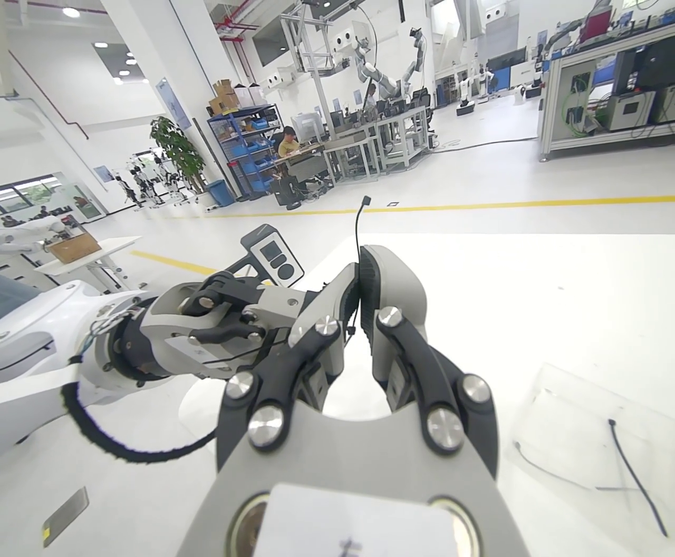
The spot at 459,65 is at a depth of 505cm.
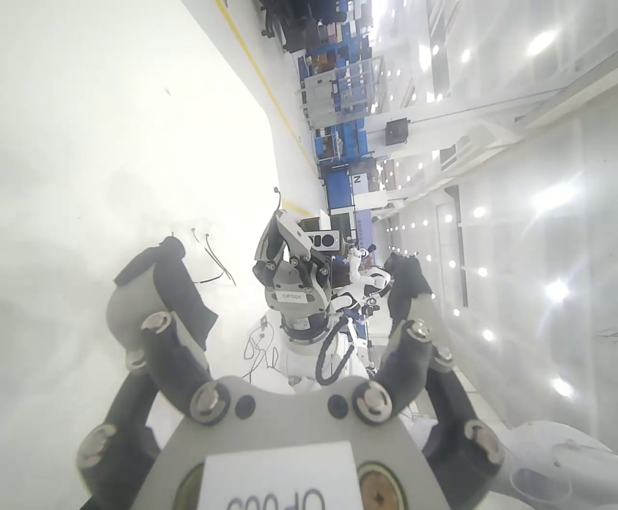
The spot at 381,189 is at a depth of 642cm.
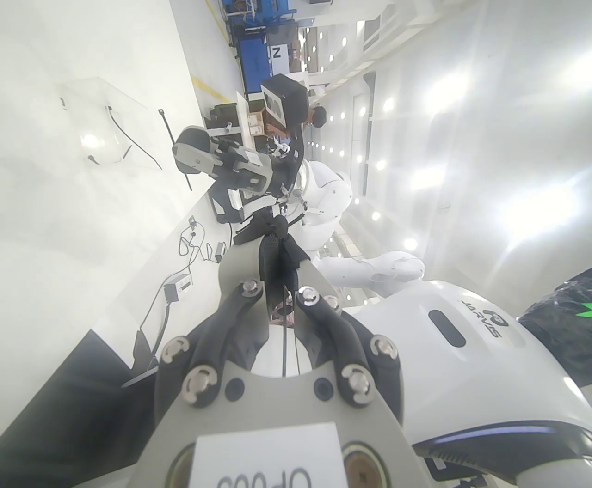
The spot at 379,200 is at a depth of 541cm.
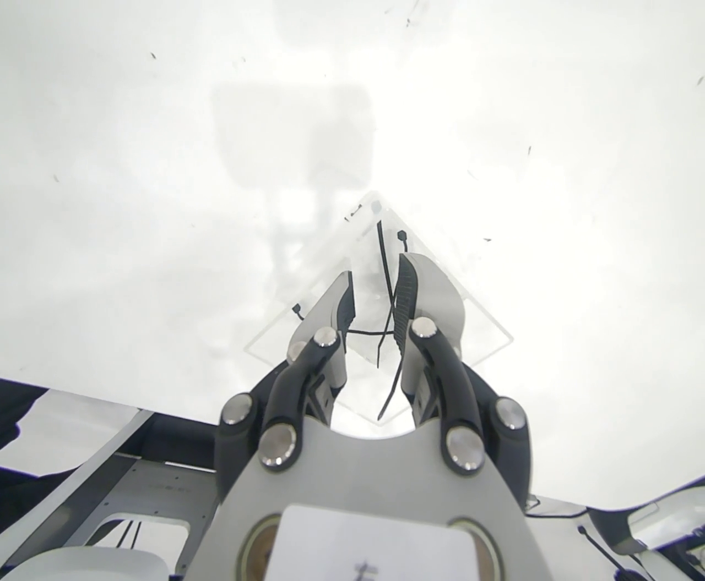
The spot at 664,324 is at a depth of 18cm.
